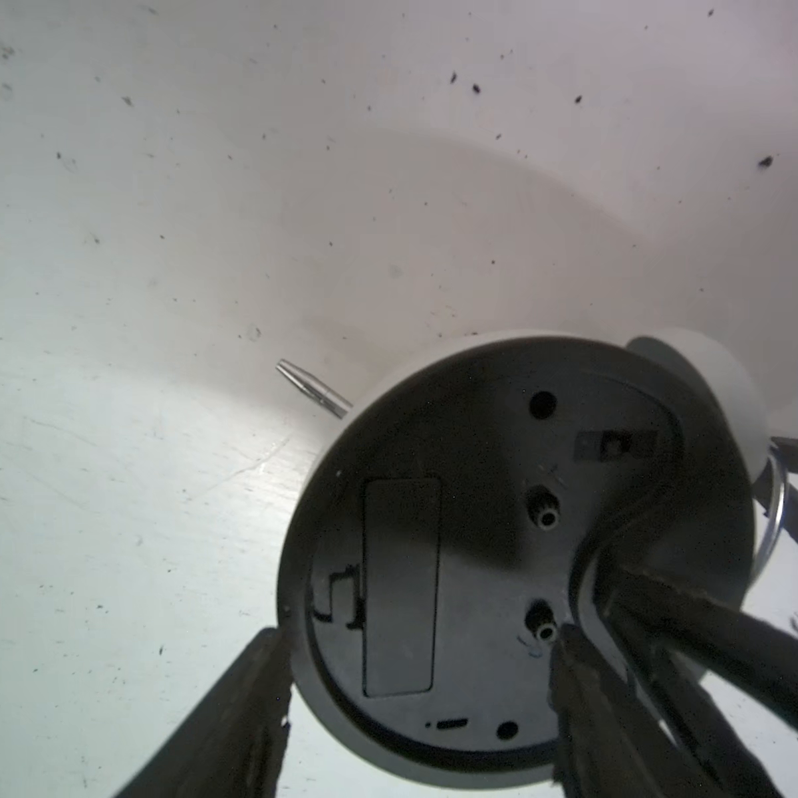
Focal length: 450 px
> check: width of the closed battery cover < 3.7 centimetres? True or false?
True.
